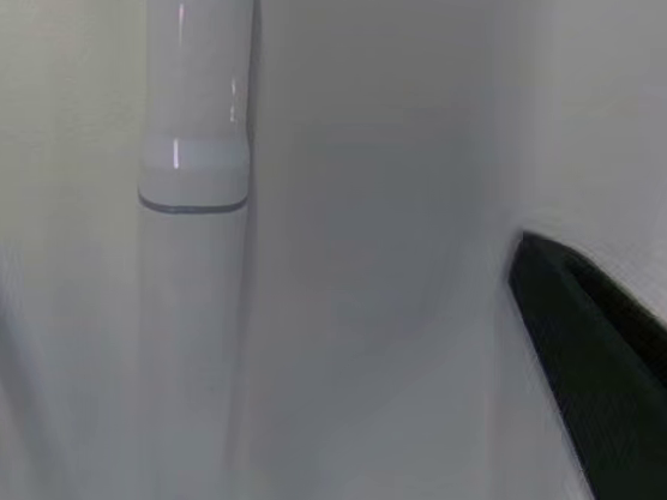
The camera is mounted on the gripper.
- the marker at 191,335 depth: 13 cm.
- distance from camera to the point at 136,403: 14 cm.
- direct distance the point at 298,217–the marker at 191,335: 3 cm.
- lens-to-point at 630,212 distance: 14 cm.
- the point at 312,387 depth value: 15 cm.
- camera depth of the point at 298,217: 13 cm.
